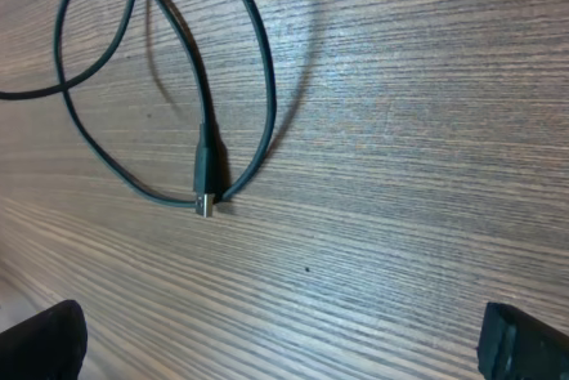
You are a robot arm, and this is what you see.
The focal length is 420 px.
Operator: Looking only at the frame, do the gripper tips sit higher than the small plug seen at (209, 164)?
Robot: no
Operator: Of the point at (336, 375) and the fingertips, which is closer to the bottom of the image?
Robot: the point at (336, 375)
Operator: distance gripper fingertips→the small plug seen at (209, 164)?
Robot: 5.3 in
